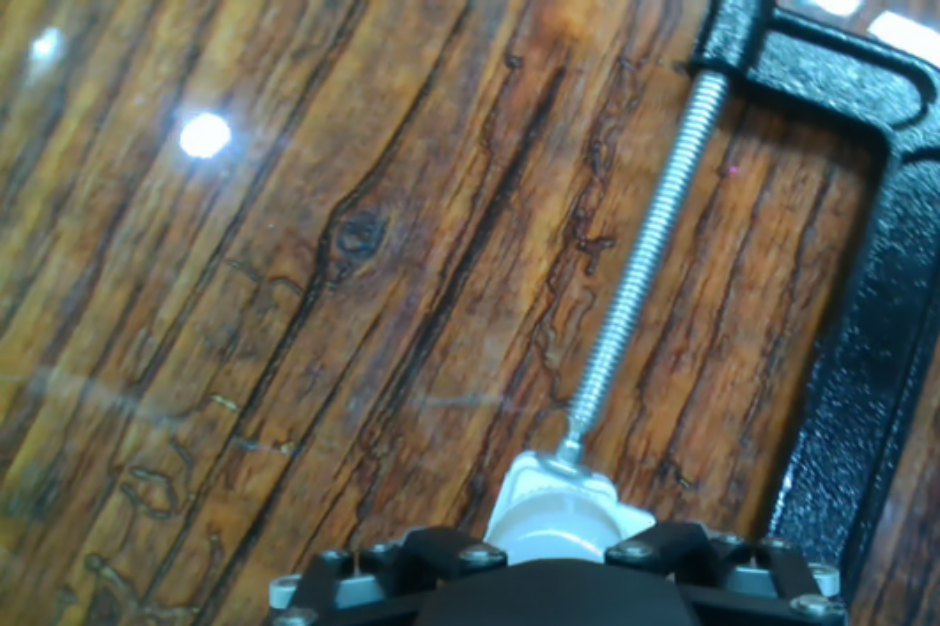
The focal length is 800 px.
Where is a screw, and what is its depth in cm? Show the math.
Pixel: (641, 248)
Endpoints: (568, 456), (716, 74)
Span in pixels = √((716 − 568)² + (456 − 74)²) = 410 px
Physical span ≈ 16.9 cm
Distance from the camera = focal length × physical span / span in pixels = 800 × 16.9 / 410 = 33.0 cm
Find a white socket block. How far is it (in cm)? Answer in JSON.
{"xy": [558, 513], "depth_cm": 22.1}
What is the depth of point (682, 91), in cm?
35.4
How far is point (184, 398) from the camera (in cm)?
34.4
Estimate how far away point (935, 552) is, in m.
0.339
